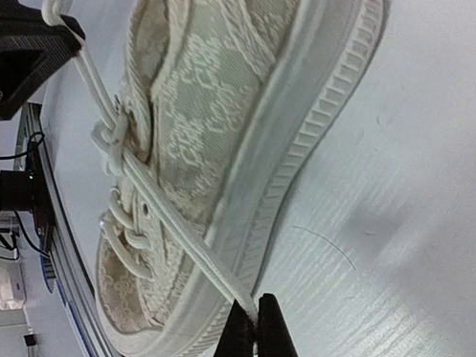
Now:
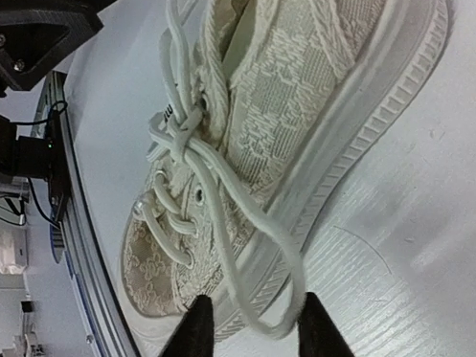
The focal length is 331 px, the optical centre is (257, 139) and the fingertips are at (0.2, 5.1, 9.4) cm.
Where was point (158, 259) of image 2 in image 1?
[130, 277]
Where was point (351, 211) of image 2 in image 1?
[307, 209]
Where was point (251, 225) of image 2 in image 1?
[196, 233]
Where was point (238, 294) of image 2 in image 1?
[204, 302]
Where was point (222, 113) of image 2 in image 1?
[146, 125]
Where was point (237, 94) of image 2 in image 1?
[159, 104]
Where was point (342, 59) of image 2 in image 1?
[259, 56]
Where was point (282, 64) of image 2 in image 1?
[200, 69]
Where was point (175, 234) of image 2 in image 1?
[134, 249]
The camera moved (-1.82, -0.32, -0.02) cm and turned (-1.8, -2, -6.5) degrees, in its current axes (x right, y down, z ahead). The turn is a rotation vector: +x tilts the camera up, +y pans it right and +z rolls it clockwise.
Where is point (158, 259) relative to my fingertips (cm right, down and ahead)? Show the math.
Match in image 1: (130, 277)
Lens distortion: too large to triangulate
Depth: about 17.3 cm
Right of the camera: about -5.6 cm
Down from the camera: about 6.8 cm
Offset = (right, down, depth) - fingertips = (-5.6, 6.8, 17.3) - (0.2, 5.1, 9.4) = (-5.8, 1.7, 7.9) cm
Would the fingertips close on that exact spot? no
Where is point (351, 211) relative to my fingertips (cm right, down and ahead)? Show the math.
Match in image 1: (307, 209)
Lens distortion: small
Without the rotation = (307, 209) rotated by (1.8, 2, 6.5) degrees = (311, 204)
Shift in x = 311 - 351 = -40 px
Pixels from centre = 311 - 257 = 54 px
Depth = (focal length * move right - pixels from centre * move ahead) / shift = (331 * (-1.82) - 54 * (-0.02)) / (-40) = (-602.42 - (-1.08)) / (-40) = -601.34 / (-40) = 15.0 cm
Right of the camera: about 4.4 cm
Down from the camera: about 3.4 cm
Offset = (right, down, depth) - fingertips = (4.4, 3.4, 15.0) - (0.2, 5.1, 9.4) = (4.2, -1.7, 5.6) cm
Would the fingertips close on that exact spot? no
